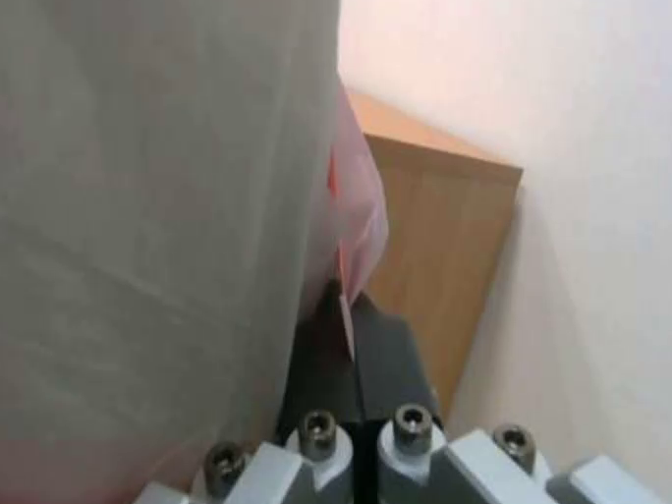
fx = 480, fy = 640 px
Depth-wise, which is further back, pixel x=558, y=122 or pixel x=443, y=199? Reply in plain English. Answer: I think pixel x=558, y=122.
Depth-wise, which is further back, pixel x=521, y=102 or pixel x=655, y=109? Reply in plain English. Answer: I think pixel x=521, y=102.
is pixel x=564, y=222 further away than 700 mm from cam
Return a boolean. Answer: False
